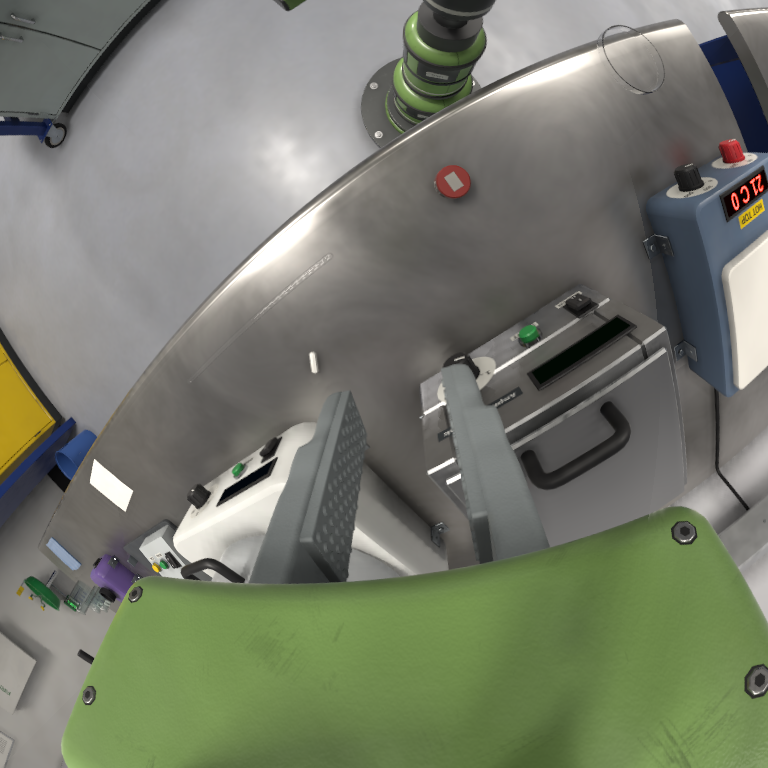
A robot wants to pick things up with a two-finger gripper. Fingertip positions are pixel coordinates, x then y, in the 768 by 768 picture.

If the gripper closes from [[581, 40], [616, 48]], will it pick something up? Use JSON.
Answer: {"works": true}

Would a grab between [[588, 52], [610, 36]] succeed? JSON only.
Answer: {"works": false, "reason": "slips"}

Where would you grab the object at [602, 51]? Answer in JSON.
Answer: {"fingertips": [[613, 92], [615, 62]]}

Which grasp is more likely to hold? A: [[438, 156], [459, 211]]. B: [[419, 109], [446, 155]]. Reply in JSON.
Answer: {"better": "A", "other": "misses"}

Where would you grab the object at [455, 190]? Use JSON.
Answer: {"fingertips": [[435, 160], [465, 206]]}

